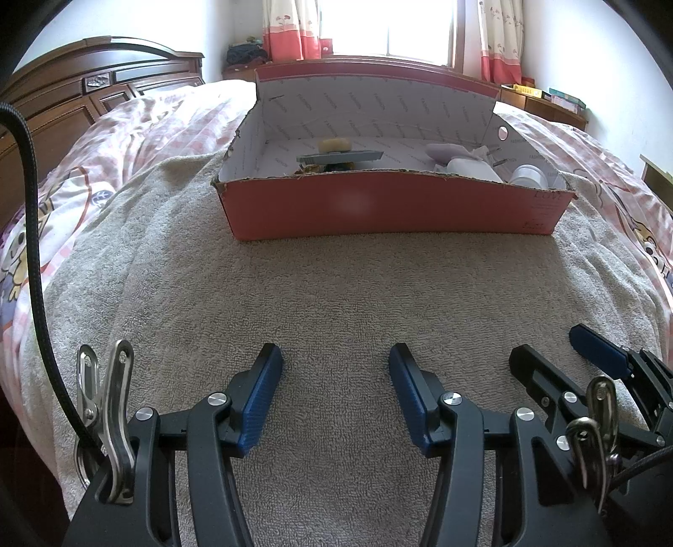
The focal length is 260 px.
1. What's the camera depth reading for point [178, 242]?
approximately 168 mm
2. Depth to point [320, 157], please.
approximately 184 mm
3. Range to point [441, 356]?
approximately 121 mm
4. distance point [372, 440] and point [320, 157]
approximately 189 mm
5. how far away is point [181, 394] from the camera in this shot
approximately 106 mm
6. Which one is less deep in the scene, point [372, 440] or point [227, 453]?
point [227, 453]
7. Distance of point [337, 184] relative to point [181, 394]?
approximately 139 mm
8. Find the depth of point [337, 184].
approximately 133 mm
